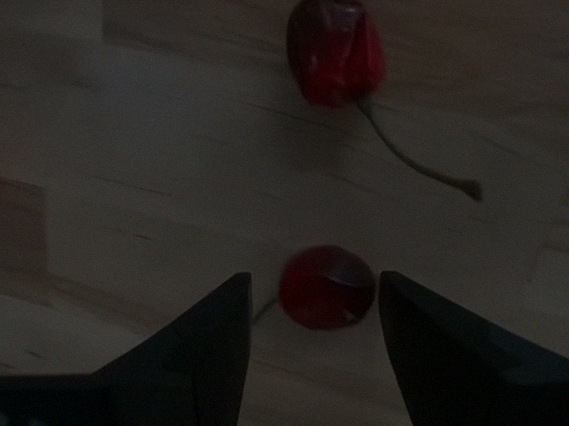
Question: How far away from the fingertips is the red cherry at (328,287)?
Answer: I estimate 0.9 centimeters.

